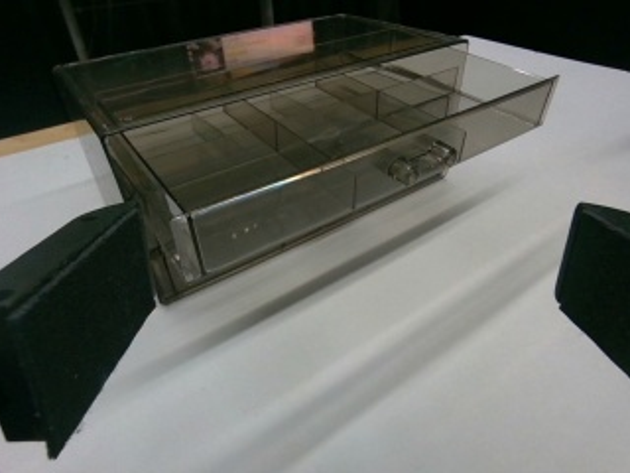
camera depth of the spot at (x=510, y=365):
209 mm
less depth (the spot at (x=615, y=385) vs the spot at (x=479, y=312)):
the spot at (x=615, y=385)
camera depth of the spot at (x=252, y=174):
220 mm
